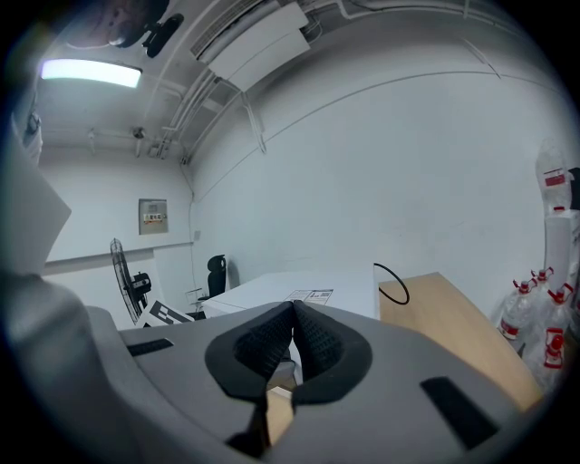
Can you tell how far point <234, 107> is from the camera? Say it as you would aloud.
one hundred fifty-three centimetres
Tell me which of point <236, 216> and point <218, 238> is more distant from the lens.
point <218, 238>
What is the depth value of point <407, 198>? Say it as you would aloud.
seventy-four centimetres
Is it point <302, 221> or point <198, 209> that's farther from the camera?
point <198, 209>
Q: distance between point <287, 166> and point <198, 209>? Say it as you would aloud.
one hundred ninety-five centimetres
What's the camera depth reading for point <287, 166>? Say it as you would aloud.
one hundred nineteen centimetres
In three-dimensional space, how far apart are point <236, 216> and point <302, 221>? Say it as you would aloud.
eighty-seven centimetres
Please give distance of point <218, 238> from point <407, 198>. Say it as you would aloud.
two hundred fourteen centimetres
